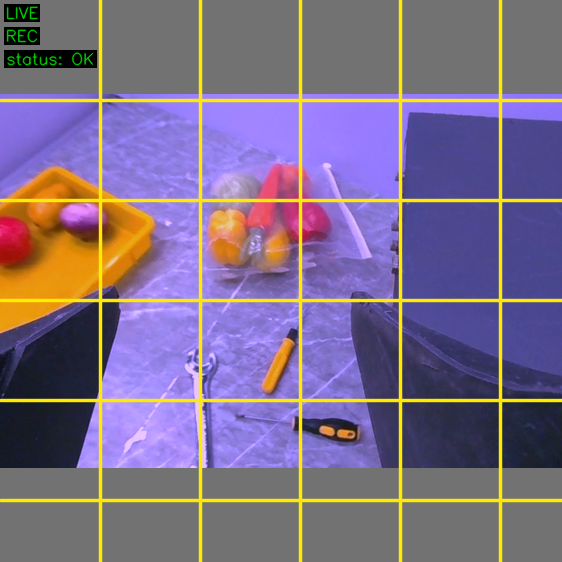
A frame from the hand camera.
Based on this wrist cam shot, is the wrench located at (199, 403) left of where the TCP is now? Yes
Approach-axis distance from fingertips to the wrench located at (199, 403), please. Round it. Close to 10 cm.
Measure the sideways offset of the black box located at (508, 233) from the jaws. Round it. Around 22 cm to the right.
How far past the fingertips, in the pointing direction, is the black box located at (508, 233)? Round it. About 13 cm.
